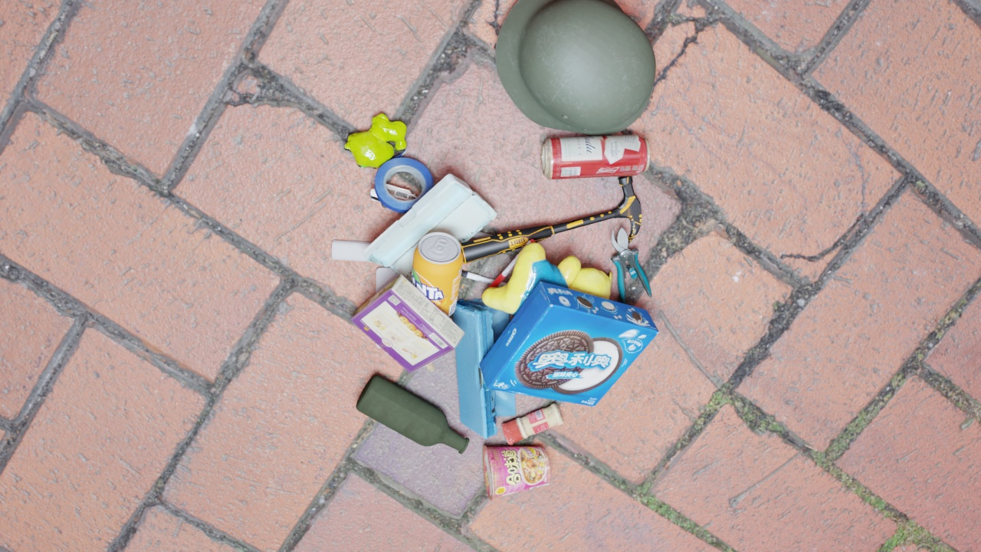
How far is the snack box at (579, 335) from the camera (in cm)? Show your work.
Edges: (480, 366), (657, 330)
Real size ≈ 29.7 cm
Apparent size = √((657 − 480)² + (366 − 330)²) = 181 px
Focal length ≈ 700 px
Distance from the camera = focal length × real size ÷ apparent size = 700 × 29.7 ÷ 181 = 114.9 cm
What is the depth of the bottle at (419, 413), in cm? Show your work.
Edges: (363, 389), (466, 447)
Real size ≈ 21.0 cm
Apparent size = √((466 − 363)² + (447 − 389)²) = 118 px
Distance from the camera = focal length × real size ÷ apparent size = 700 × 21.0 ÷ 118 = 124.6 cm
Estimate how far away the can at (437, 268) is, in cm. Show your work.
Edges: (447, 232), (436, 306)
Real size ≈ 12.1 cm
Apparent size = √((447 − 436)² + (306 − 232)²) = 75 px
Distance from the camera = focal length × real size ÷ apparent size = 700 × 12.1 ÷ 75 = 112.9 cm
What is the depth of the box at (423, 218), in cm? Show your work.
Edges: (377, 264), (467, 184)
Real size ≈ 19.6 cm
Apparent size = √((467 − 377)² + (264 − 184)²) = 120 px
Distance from the camera = focal length × real size ÷ apparent size = 700 × 19.6 ÷ 120 = 114.3 cm
